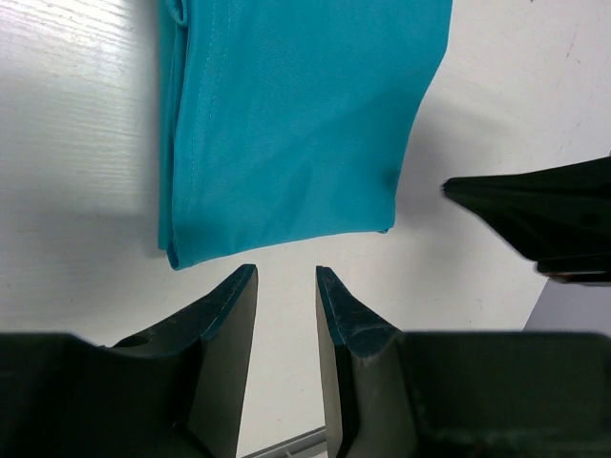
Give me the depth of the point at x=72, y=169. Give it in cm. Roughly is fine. The depth is 19 centimetres.
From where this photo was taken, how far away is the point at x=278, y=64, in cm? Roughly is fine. I'd estimate 19 centimetres.
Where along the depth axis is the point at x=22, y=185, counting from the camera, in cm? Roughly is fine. 18 centimetres, roughly.
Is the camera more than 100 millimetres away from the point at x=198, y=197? yes
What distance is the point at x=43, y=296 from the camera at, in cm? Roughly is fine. It's roughly 21 centimetres from the lens.
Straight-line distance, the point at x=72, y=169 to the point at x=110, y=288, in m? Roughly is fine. Just about 0.08 metres.
